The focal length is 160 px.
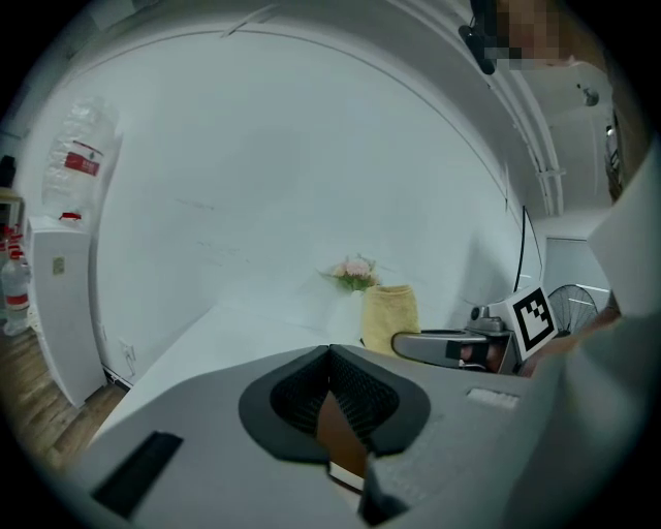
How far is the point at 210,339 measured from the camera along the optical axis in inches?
11.67

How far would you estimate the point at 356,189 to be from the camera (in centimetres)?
56.2

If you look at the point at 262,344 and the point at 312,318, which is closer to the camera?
the point at 262,344

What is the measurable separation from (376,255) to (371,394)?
582mm

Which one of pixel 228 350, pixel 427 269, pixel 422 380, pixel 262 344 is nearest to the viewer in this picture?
pixel 422 380

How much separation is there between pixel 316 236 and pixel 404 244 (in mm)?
390

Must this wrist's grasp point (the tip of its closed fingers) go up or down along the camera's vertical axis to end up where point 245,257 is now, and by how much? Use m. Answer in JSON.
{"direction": "up", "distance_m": 0.074}

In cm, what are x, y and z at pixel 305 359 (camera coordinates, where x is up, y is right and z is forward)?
(-5.9, -1.6, 8.8)

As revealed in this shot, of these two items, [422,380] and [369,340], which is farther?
[369,340]

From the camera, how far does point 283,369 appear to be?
0.231 ft

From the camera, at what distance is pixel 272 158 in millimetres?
465

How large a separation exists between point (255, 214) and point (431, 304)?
917 millimetres

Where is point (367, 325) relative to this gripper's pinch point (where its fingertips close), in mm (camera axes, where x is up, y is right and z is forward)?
(-29, 40, 85)

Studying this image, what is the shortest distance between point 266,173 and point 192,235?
0.33 m

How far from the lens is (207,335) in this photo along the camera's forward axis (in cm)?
30.4

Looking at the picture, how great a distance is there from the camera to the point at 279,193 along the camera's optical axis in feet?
1.59

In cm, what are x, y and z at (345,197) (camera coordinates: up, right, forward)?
(24.6, 5.4, 55.2)

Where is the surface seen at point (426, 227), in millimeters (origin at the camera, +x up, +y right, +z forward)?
(176, 462, 680)

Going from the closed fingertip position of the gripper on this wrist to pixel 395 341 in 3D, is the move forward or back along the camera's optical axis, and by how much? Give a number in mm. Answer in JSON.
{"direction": "forward", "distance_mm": 58}

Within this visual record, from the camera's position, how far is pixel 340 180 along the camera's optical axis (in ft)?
1.77

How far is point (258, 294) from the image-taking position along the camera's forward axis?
19.67 inches

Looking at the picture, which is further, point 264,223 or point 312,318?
point 312,318

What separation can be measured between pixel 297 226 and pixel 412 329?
454 mm

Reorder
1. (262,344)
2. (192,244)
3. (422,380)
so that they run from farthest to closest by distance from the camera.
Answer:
(192,244) > (262,344) > (422,380)

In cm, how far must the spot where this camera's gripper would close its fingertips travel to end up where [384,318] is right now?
9.0

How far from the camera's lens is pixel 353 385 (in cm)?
7.3

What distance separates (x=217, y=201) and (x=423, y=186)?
34.95 inches
